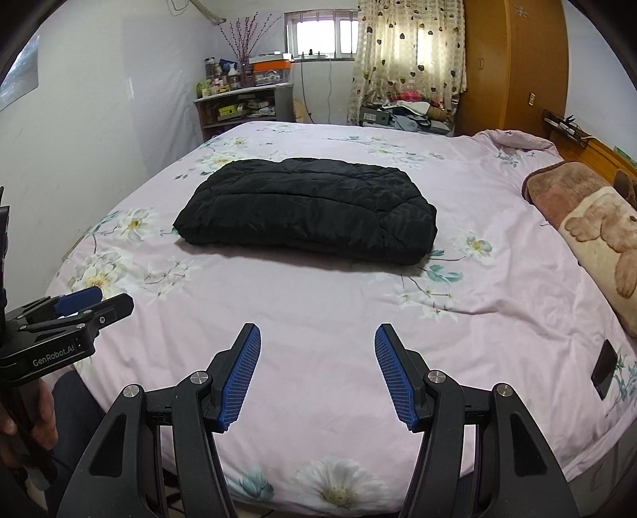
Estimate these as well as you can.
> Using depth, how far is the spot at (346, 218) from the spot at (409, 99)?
The distance is about 1.660 metres.
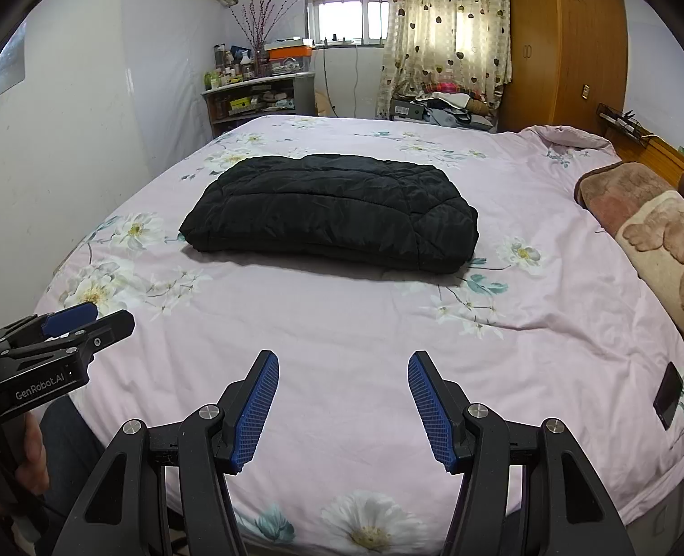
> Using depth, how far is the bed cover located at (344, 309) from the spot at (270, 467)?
The distance is about 0.220 metres.
